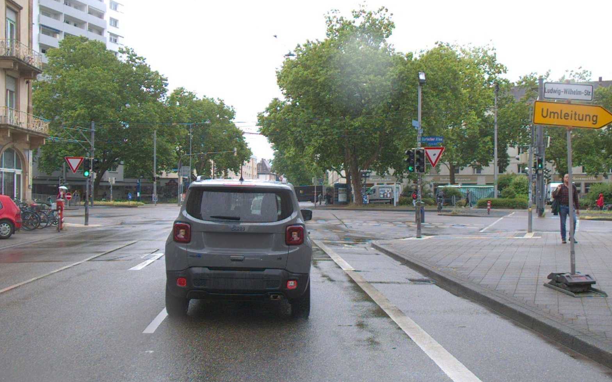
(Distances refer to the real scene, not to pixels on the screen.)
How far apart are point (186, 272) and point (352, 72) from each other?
2364 inches

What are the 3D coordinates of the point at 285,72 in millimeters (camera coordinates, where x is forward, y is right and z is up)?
(69369, -2234, 12463)

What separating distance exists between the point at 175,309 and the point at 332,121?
59029 mm

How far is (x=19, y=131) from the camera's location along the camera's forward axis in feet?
111

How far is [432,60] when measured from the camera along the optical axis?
2581 inches

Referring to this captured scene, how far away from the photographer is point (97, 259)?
49.5ft

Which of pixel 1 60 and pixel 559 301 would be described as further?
pixel 1 60

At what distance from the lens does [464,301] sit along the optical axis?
30.9ft

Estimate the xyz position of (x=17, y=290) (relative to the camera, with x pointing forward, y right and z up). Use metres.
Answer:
(10.30, -4.74, -1.56)

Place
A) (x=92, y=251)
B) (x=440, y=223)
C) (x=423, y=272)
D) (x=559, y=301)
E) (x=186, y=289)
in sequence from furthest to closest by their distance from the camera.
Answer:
(x=440, y=223), (x=92, y=251), (x=423, y=272), (x=559, y=301), (x=186, y=289)

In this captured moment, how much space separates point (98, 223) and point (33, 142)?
9555 millimetres

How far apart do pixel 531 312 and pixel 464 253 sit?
7.39 meters

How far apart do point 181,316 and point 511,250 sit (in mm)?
10797

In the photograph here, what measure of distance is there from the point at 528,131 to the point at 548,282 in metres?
2.29

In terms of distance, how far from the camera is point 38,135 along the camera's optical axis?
3650 cm

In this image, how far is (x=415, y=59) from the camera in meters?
71.2

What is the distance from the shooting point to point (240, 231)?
269 inches

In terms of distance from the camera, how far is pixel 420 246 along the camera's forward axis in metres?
17.4

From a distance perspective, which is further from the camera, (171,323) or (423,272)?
(423,272)

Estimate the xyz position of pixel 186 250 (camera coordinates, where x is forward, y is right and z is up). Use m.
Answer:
(6.99, -1.33, -0.63)

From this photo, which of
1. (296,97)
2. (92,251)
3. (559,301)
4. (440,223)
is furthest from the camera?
(296,97)

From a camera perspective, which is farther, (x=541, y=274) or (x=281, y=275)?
(x=541, y=274)

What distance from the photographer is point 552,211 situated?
1792 cm
